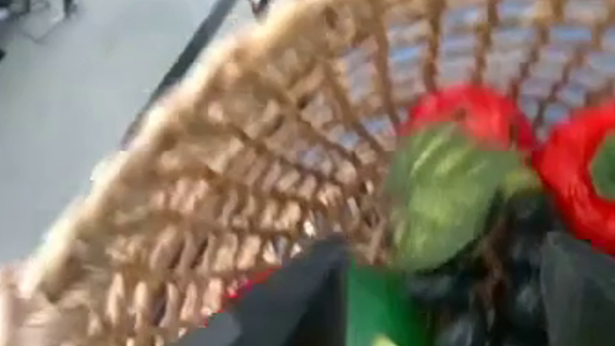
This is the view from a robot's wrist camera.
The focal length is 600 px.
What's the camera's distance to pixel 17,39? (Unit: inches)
About 91.1 inches
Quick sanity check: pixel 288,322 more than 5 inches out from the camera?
No
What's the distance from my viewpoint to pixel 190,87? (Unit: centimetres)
About 16.3 centimetres
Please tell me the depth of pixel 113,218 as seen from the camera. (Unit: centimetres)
About 17.3 centimetres
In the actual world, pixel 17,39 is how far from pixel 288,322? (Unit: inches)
About 99.4 inches
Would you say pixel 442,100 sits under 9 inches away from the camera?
No
